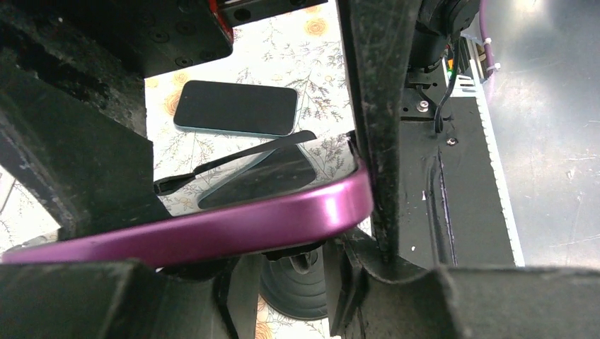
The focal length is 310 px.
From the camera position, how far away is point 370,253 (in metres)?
0.078

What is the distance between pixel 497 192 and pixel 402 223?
0.112 metres

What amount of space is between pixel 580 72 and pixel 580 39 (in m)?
0.063

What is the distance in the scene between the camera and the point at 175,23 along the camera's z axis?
0.097 m

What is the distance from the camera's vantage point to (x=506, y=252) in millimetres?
301

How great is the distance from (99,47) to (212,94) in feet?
0.959

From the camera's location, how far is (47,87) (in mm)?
77

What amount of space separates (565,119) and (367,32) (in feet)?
1.447

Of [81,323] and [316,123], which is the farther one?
[316,123]

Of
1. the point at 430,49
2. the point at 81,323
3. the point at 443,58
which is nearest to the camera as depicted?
the point at 81,323

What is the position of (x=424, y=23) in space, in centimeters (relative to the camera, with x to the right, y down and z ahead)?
(12.8, -15.5, 31.3)

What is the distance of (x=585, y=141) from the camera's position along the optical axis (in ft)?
1.156

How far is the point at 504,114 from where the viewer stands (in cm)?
36.9

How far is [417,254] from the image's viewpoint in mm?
304

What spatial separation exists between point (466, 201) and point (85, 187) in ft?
1.109

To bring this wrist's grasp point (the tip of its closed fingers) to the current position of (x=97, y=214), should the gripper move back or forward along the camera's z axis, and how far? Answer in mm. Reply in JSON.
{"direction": "back", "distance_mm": 66}

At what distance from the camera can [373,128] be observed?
2.38 inches

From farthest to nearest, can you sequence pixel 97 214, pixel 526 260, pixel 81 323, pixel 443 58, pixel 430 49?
pixel 443 58 > pixel 430 49 > pixel 526 260 > pixel 97 214 > pixel 81 323

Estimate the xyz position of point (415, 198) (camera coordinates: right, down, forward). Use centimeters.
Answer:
(12.3, 2.7, 32.8)

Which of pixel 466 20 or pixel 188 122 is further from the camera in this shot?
pixel 188 122

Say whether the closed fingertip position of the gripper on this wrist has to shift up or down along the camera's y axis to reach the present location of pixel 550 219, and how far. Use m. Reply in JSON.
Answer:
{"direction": "down", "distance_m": 0.031}

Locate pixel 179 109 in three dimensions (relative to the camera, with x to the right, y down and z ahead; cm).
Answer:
(-15.0, -7.8, 37.2)

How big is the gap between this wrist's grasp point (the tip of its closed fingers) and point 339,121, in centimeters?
24.2

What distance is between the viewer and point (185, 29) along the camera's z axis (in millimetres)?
100

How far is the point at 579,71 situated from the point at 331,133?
34.1 cm

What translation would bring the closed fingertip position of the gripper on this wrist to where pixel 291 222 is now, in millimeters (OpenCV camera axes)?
(1, -11, -103)

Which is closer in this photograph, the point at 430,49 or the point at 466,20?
the point at 466,20
